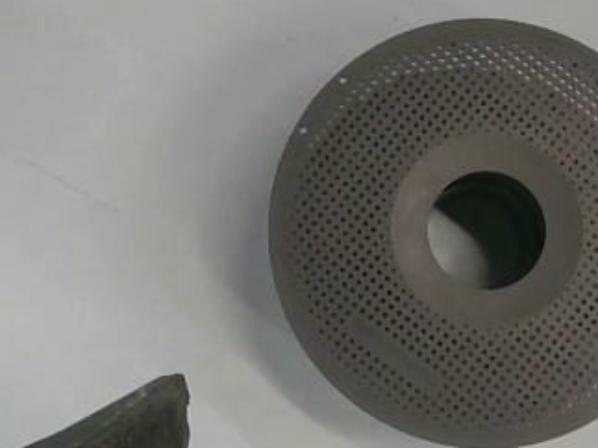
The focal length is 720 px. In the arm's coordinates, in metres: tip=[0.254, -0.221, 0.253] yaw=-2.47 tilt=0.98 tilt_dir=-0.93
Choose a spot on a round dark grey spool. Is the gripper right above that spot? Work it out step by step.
Round dark grey spool: pixel (460, 363)
Where the gripper would land: (385, 368)
Offset right in the image ≈ 0.034 m
Offset up in the image ≈ 0.002 m
Image right, in the arm's axes = (cos(yaw), sin(yaw)) = (cos(-2.47), sin(-2.47)) = (-0.783, -0.622)
Image up, in the arm's axes = (-sin(yaw), cos(yaw)) = (0.622, -0.783)
Move = offset right × image right + offset up × image up = 0.034 × (-0.783, -0.622) + 0.002 × (0.622, -0.783) = (-0.025, -0.023) m
Target = tip + move = (0.254, -0.221) + (-0.025, -0.023) = (0.229, -0.244) m
Length of the move = √((-0.025)² + (-0.023)²) = 0.034 m
Lined up (within 0.02 m)? 0.034 ≥ 0.02, so no
